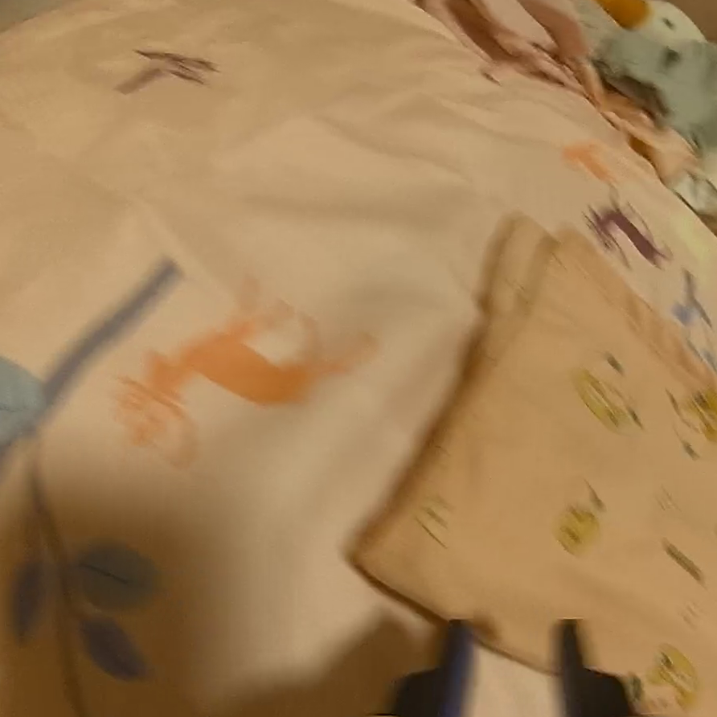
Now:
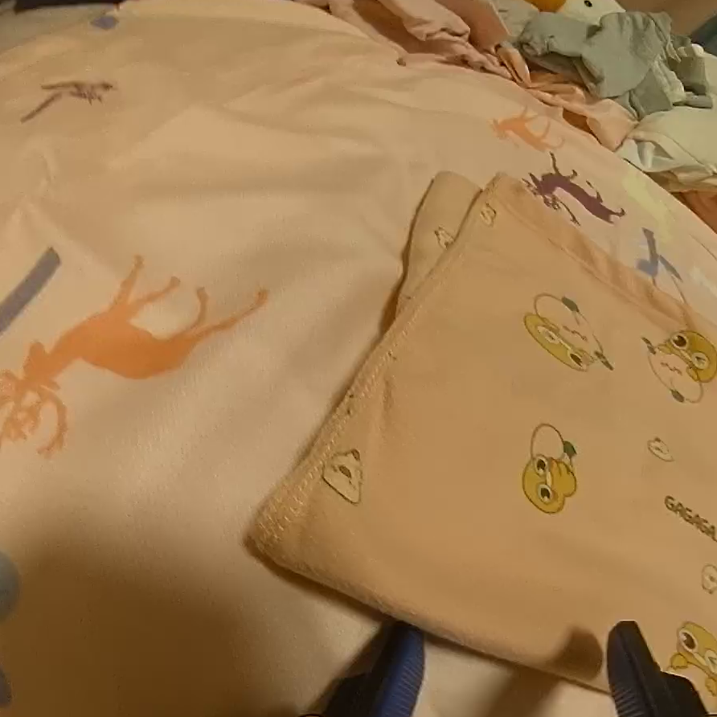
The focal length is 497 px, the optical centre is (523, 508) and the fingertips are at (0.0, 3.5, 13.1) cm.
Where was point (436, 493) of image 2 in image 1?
[498, 534]
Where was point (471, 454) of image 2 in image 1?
[525, 502]
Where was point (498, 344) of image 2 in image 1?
[553, 402]
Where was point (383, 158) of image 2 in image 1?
[466, 191]
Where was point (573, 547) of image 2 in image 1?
[586, 580]
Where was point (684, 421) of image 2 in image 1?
[692, 476]
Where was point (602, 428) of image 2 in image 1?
[624, 480]
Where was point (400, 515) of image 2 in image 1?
[472, 551]
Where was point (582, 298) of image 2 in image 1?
[624, 356]
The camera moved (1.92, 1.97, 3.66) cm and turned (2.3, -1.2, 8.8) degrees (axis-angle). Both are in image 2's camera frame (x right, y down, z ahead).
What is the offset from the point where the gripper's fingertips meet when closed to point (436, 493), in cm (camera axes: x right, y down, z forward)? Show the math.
Same point in image 1: (498, 534)
Lens distortion: small
Corrected for the turn = (498, 534) rotated by (-2.3, 1.2, -8.8) degrees = (514, 557)
Parallax in x = 514 - 436 = 78 px
Pixels from centre = 514 - 523 = -9 px
Depth = (focal length · move right - pixels from centre · move ahead) / parallax = (497 · 1.92 - (-9) · 3.66) / 78 = (954.24 - (-32.94)) / 78 = 987.18 / 78 = 12.7 cm
Right of the camera = (x - centre x) · depth / focal length = (436 - 523) · 12.7 / 497 = -2.2 cm
Down from the camera = (y - centre y) · depth / focal length = (493 - 508) · 12.7 / 497 = -0.4 cm
Offset = (right, down, depth) - fingertips = (-2.2, -0.4, 12.7) - (0.0, 3.5, 13.1) = (-2.2, -3.9, -0.4) cm
Would the fingertips close on that exact spot? no
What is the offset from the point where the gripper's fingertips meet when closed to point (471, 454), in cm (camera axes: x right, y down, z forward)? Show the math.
Same point in image 1: (525, 502)
Lens distortion: small
Corrected for the turn = (525, 502) rotated by (-2.3, 1.2, -8.8) degrees = (536, 521)
Parallax in y = 521 - 454 = 67 px
Pixels from centre = 521 - 508 = 13 px
Depth = (focal length · move down - pixels from centre · move ahead) / parallax = (497 · 1.97 - 13 · 3.66) / 67 = (979.09 - 47.58) / 67 = 931.51 / 67 = 13.9 cm
Right of the camera = (x - centre x) · depth / focal length = (471 - 523) · 13.9 / 497 = -1.5 cm
Down from the camera = (y - centre y) · depth / focal length = (454 - 508) · 13.9 / 497 = -1.5 cm
Offset = (right, down, depth) - fingertips = (-1.5, -1.5, 13.9) - (0.0, 3.5, 13.1) = (-1.5, -5.0, 0.8) cm
Would the fingertips close on that exact spot? no
